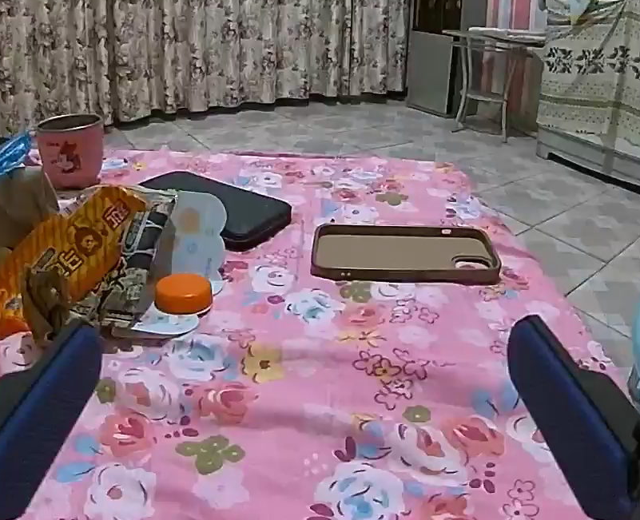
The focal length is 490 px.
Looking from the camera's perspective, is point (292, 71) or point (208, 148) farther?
point (292, 71)

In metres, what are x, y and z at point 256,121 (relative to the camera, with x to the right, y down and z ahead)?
(-0.333, -0.724, 2.509)

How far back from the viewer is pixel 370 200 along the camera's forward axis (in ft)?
1.598

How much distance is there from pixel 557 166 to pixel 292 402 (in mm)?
2194

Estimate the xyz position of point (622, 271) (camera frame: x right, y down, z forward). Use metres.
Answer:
(0.892, 0.071, 1.264)

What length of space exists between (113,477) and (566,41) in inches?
90.54

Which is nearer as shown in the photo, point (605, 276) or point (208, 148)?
point (605, 276)

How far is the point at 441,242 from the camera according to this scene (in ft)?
1.354

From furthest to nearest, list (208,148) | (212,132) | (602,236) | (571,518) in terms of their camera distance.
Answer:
(212,132) → (208,148) → (602,236) → (571,518)

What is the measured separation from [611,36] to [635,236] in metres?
0.876

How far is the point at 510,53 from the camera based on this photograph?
242.4cm

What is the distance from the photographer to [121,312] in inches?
11.30

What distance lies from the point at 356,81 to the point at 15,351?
2.960m

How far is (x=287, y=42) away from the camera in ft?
8.605

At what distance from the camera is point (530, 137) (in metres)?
2.473

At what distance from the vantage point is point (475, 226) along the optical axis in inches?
17.33

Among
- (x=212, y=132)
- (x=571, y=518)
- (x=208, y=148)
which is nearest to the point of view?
(x=571, y=518)

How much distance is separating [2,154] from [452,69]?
9.094 feet

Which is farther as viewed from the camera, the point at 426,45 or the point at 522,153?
the point at 426,45

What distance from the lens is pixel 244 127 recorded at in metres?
2.431

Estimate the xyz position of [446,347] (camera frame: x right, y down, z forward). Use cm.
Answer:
(7.6, 5.4, 28.9)

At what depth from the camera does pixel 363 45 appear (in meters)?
2.842

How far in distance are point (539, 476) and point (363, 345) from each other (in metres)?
0.128
